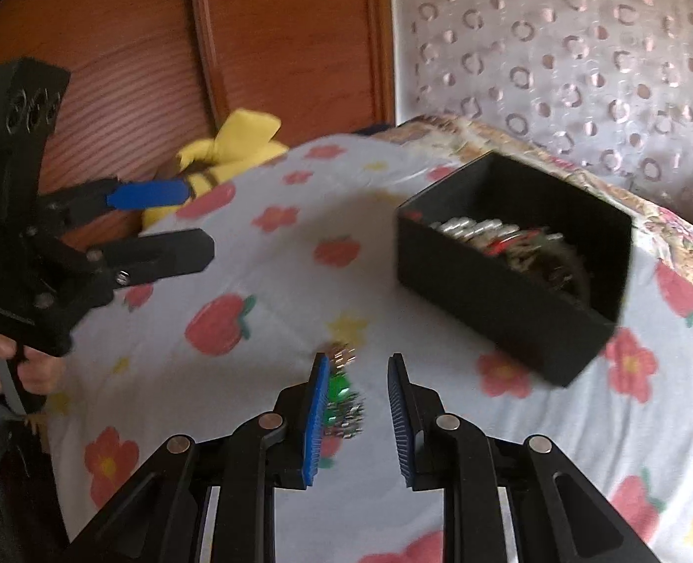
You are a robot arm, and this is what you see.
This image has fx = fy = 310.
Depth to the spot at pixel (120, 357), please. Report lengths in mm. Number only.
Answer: 172
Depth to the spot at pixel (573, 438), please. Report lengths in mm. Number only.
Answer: 107
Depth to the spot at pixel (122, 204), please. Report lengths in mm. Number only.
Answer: 153
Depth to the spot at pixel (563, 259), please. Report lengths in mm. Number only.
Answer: 155
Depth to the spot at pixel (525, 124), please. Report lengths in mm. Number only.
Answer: 1480
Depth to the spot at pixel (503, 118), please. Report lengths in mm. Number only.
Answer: 1555
